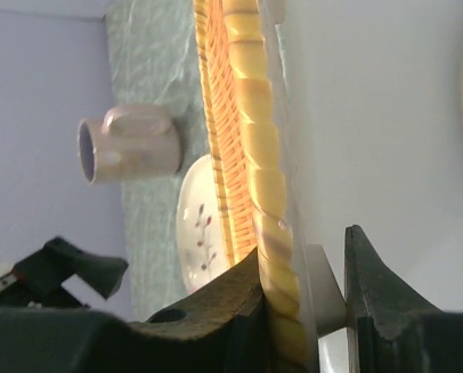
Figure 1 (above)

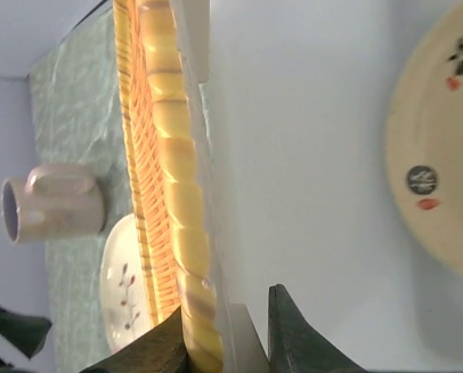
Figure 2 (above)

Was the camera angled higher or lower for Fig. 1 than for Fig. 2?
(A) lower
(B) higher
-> A
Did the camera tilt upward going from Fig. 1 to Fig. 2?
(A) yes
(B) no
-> A
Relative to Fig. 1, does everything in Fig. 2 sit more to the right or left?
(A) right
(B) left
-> B
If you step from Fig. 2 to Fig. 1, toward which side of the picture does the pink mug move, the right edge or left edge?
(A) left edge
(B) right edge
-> B
